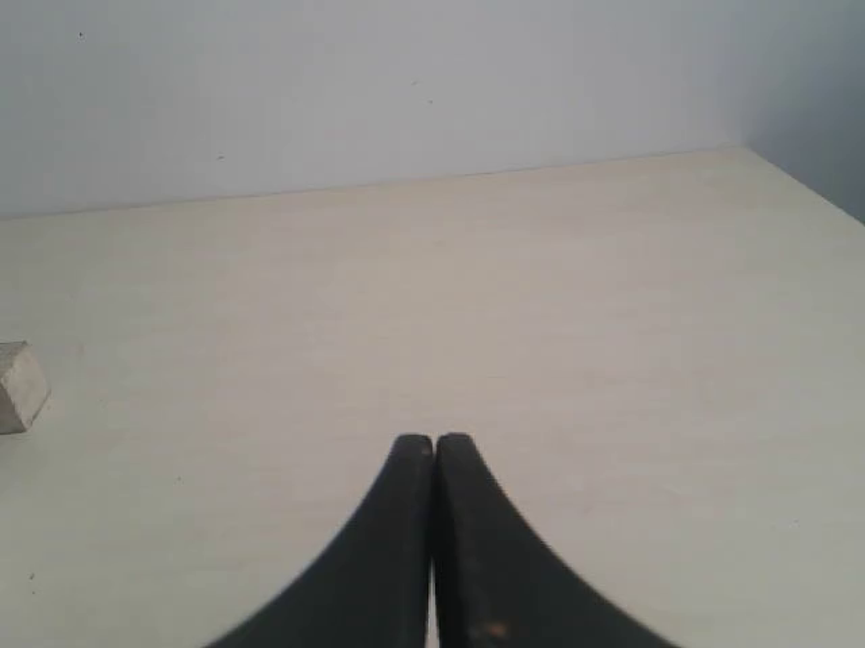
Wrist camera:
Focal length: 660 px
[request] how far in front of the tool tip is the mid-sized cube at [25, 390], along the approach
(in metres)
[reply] 0.253 m
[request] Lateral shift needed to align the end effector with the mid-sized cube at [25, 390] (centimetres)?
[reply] 23.5 cm left
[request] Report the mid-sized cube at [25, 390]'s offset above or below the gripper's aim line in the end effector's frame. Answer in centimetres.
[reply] 11.7 cm down
